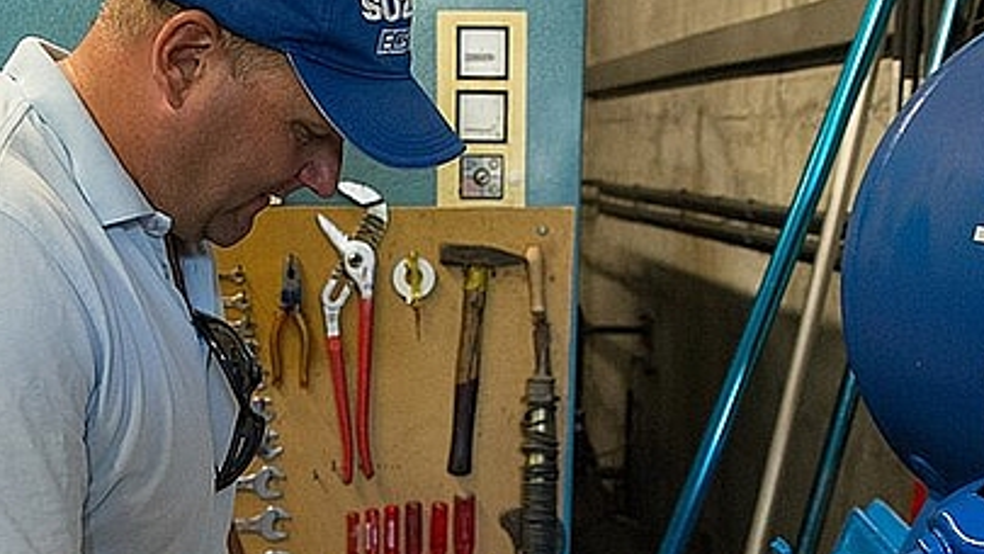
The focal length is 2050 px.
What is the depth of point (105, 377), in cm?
135.6
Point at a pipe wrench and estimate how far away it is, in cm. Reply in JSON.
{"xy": [365, 329], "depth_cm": 247.0}
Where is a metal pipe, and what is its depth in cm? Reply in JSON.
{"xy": [849, 375], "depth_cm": 234.2}
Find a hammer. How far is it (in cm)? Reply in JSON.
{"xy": [470, 341], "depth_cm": 247.8}
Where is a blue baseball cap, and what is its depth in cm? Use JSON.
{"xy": [302, 1], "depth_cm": 137.8}
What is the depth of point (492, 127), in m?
2.543
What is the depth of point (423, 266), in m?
2.465
